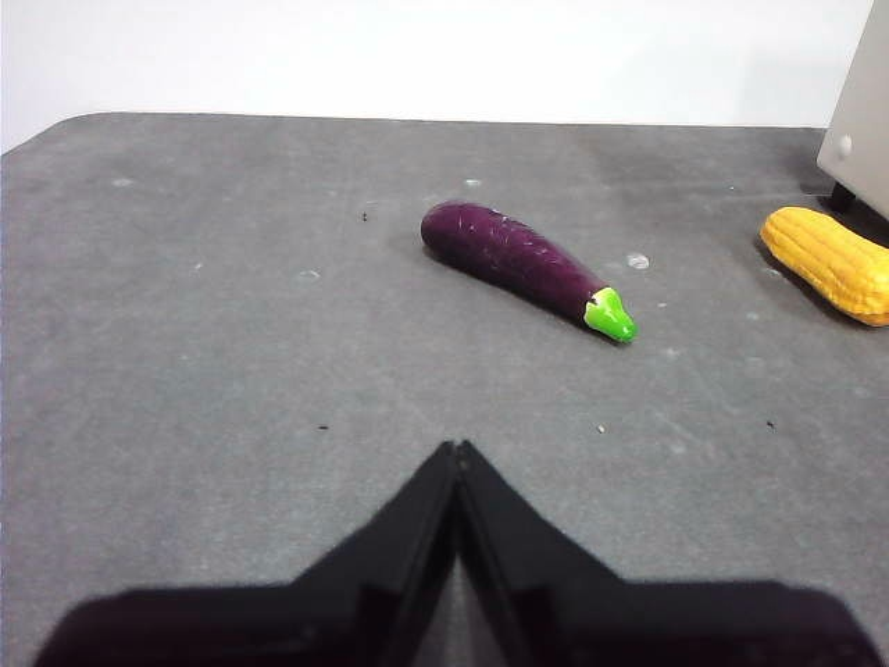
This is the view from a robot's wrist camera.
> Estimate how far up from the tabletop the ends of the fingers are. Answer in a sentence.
The tips are 11.4 centimeters up.
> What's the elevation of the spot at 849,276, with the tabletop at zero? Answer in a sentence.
It's 2.9 centimeters up.
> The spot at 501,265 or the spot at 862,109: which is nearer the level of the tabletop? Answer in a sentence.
The spot at 501,265 is lower.
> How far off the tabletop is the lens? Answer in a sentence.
The camera is at 20.9 centimeters.
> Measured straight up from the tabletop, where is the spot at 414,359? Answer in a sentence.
Its height is 0.0 centimeters.
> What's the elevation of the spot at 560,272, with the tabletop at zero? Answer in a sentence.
It's 2.8 centimeters up.
